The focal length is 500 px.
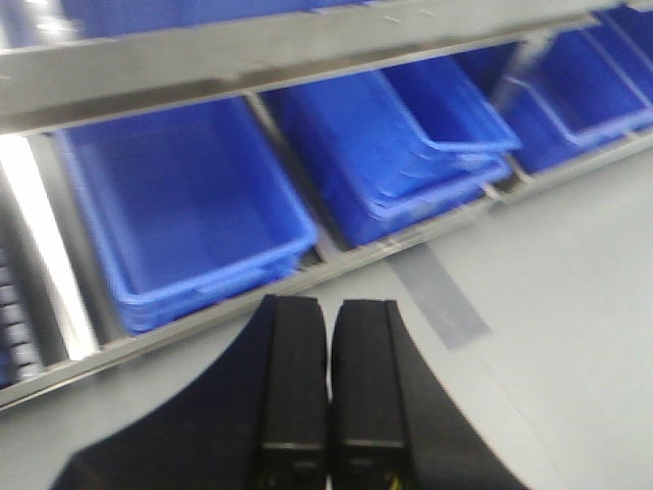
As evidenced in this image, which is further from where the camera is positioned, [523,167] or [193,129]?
[523,167]

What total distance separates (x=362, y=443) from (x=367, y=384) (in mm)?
15

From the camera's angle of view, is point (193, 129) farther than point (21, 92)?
Yes

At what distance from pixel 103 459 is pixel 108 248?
76.1 cm

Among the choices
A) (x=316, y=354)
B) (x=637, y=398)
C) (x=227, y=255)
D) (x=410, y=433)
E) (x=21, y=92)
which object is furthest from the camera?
(x=637, y=398)

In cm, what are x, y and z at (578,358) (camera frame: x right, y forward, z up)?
(66.8, 129.2, -34.7)

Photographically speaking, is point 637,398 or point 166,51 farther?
point 637,398

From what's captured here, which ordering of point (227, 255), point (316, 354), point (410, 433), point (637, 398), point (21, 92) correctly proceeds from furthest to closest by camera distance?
point (637, 398)
point (227, 255)
point (21, 92)
point (316, 354)
point (410, 433)

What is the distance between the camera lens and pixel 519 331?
1.307 m

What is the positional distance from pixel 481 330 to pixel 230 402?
1379 millimetres

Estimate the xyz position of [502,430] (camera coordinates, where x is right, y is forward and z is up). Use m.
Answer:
(0.462, 1.252, -0.513)

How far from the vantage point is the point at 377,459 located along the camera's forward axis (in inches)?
3.09

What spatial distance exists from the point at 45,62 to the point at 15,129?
73 millimetres

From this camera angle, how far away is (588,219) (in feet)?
5.210

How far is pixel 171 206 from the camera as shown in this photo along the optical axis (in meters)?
1.002

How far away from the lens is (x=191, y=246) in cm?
98.7

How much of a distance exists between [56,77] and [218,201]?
0.620m

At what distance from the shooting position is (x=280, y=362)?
9.6 cm

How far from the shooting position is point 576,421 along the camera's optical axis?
120.2cm

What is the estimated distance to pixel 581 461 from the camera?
1.174 metres

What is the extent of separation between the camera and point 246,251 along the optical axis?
1022 millimetres

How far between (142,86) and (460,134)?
2.393 feet

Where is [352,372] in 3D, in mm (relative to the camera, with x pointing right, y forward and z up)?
(7, 96, -29)
